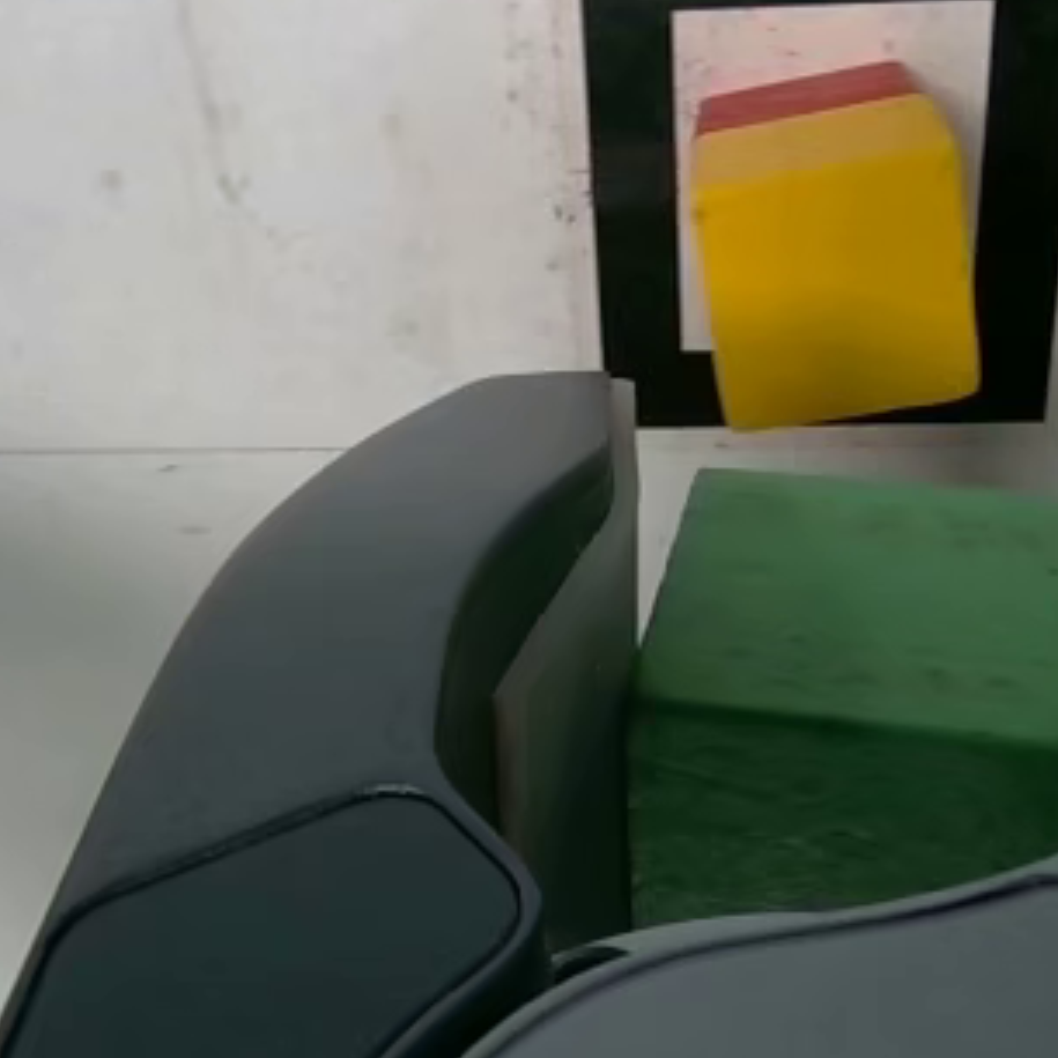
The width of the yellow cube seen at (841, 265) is 44 mm.
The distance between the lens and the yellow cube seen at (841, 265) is 227 mm.
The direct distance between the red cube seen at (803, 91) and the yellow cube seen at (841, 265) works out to 48 mm.
